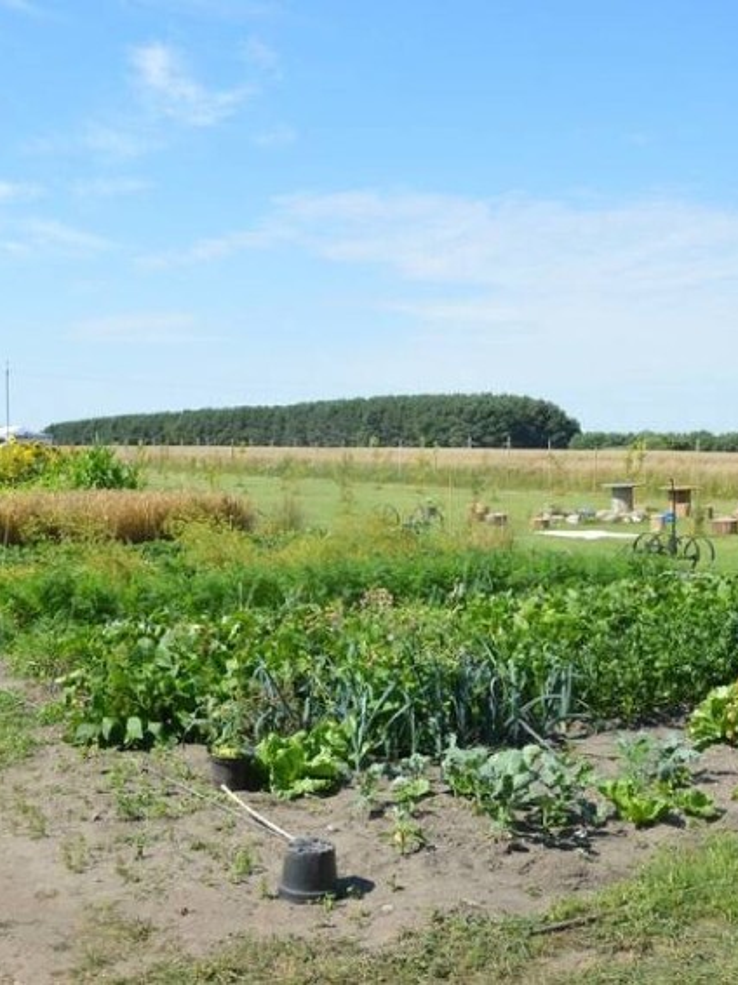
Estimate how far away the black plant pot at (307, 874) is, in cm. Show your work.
Edges: (307, 837), (307, 902)
Physical size ≈ 23.2 cm
Size in the image = 902 - 837 = 65 px
Focal length ≈ 1240 px
Depth = focal length · physical size / size in the image = 1240 · 23.2 / 65 = 442.6 cm
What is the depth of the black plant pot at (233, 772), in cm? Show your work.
Edges: (212, 772), (264, 772)
Physical size ≈ 24.0 cm
Size in the image = 264 - 212 = 52 px
Depth = focal length · physical size / size in the image = 1240 · 24.0 / 52 = 572.3 cm
